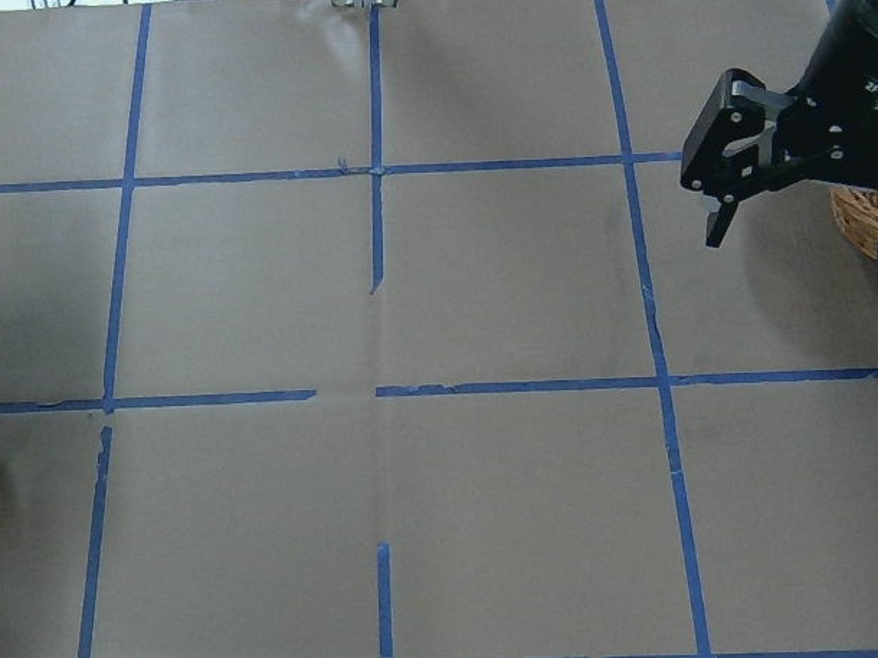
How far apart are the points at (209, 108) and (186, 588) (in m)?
0.498
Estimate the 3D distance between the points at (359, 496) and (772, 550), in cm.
33.6
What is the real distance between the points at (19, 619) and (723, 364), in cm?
63.3
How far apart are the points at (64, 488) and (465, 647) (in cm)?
36.5
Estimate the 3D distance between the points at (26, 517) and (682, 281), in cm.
61.6
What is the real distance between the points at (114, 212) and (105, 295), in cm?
9.6
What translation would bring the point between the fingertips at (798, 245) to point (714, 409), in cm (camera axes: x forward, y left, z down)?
30.7, -6.3, 9.1
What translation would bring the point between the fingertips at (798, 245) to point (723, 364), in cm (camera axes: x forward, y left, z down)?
32.1, -7.5, 5.2
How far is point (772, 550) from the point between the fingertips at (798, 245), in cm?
33.7
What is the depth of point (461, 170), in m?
0.981
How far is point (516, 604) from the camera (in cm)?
80.3
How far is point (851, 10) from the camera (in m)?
0.414
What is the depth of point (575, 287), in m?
0.917
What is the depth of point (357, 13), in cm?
105.2
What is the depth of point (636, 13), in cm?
104.4
